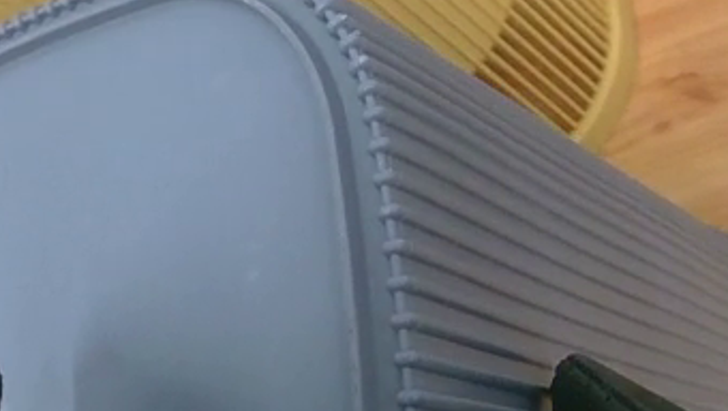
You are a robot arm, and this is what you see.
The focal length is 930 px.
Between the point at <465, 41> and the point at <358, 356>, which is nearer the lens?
point at <358, 356>
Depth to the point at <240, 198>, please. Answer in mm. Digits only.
145
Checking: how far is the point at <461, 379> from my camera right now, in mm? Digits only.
133
